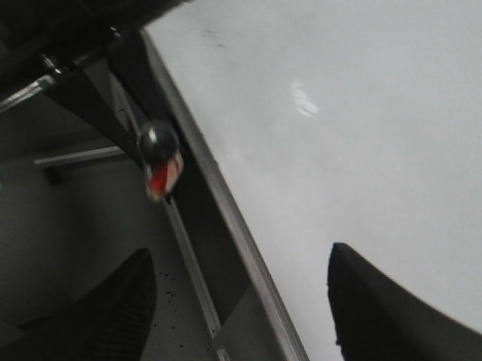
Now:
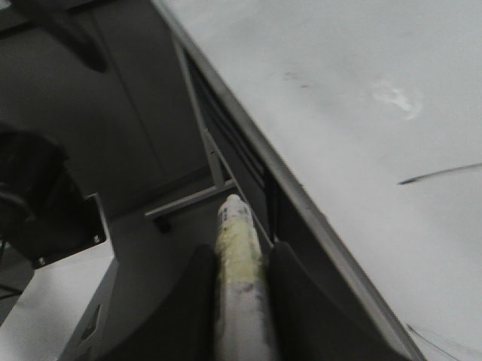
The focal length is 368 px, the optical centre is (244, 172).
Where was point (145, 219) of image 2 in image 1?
[35, 167]
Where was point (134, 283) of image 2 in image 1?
[10, 233]
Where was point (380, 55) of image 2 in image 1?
[287, 30]
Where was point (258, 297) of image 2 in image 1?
moved
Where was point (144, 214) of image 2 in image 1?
[35, 162]
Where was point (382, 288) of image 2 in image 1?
[252, 226]
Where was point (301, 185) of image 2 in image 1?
[201, 134]
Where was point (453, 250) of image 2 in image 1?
[310, 197]
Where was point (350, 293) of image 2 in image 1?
[226, 230]
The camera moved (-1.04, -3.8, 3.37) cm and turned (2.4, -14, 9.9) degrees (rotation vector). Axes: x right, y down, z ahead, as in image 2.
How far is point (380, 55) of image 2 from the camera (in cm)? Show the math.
In image 1: (287, 30)
Lens distortion: small
Without the rotation = (287, 30) rotated by (-2.4, 14, -9.9) degrees = (355, 27)
Parallax in y = 27 - 55 = -28 px
Pixels from centre = 27 - 172 = -145 px
Depth = (focal length × move down - pixels from centre × move ahead) / parallax = (368 × (-3.8) - (-145) × 3.37) / (-28) = (-1398.4 - (-488.65)) / (-28) = -909.75 / (-28) = 32.5 cm
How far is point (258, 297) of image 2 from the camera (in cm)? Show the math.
In image 1: it moved, so can't triangulate
Depth by eye ≈ 8.5 cm
